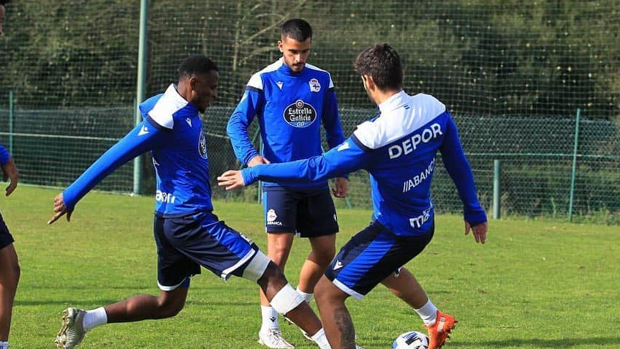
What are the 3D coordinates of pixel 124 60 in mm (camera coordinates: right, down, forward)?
(-5156, -3173, 52551)

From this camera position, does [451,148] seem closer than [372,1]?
Yes

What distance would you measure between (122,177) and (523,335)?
106 feet

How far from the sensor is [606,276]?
2135 cm

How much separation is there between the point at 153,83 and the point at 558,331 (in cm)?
3509

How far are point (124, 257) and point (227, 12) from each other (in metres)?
28.2

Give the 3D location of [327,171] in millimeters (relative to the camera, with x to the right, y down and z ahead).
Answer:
(96, -16, 10492)

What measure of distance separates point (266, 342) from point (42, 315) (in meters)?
2.53

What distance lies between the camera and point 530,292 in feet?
61.7

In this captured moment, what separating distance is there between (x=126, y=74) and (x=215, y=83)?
137ft

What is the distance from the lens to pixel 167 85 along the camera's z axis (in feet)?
162

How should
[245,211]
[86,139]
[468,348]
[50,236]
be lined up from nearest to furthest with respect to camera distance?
[468,348]
[50,236]
[245,211]
[86,139]

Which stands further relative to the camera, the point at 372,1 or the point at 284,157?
the point at 372,1

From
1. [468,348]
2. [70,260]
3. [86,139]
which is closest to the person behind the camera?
[468,348]

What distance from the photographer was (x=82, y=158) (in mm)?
47622

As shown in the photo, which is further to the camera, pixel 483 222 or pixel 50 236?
pixel 50 236

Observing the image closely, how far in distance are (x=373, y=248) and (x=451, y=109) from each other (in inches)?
1519

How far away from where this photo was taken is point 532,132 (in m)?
41.1

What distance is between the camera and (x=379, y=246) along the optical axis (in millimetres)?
11112

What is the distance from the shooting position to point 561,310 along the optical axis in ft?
55.1

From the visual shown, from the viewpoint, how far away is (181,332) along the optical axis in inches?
560

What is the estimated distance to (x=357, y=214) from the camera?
123ft

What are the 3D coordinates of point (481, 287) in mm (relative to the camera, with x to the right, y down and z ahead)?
(1745, 1153, 19187)
